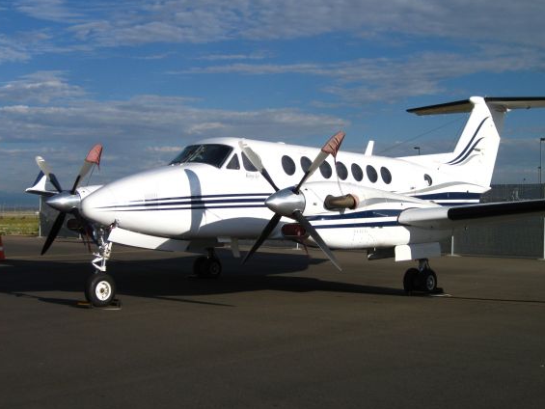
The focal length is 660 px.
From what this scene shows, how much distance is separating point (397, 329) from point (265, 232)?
3.53 meters

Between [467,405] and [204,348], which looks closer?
[467,405]

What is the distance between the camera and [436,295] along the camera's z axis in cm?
1370

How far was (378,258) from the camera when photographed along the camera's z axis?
45.2 feet

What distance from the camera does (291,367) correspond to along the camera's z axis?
23.3ft

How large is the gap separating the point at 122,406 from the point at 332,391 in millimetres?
1884

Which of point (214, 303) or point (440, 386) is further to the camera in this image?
point (214, 303)

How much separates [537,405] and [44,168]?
10.5 meters

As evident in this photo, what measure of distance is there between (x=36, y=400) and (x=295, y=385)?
2.35 m

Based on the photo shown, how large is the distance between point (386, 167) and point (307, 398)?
10.8 m

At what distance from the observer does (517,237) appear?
24093 mm

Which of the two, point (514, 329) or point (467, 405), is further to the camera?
point (514, 329)

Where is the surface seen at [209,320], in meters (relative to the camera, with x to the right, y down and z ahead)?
(-0.96, 1.77, 10.13)

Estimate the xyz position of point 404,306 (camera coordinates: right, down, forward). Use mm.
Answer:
(2365, 1822, 11909)

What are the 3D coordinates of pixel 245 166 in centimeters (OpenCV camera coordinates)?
(-53, -75, 1304)

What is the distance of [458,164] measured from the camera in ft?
57.7

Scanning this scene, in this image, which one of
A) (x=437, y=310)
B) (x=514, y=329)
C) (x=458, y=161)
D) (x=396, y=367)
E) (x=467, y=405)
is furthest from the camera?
(x=458, y=161)

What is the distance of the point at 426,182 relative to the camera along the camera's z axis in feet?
54.8

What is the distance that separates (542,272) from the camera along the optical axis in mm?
18766

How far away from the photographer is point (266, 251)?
89.6 feet

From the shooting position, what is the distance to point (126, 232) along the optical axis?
1188 cm

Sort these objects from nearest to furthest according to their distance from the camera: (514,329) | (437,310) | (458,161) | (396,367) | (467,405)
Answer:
1. (467,405)
2. (396,367)
3. (514,329)
4. (437,310)
5. (458,161)

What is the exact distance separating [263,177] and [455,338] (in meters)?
5.07
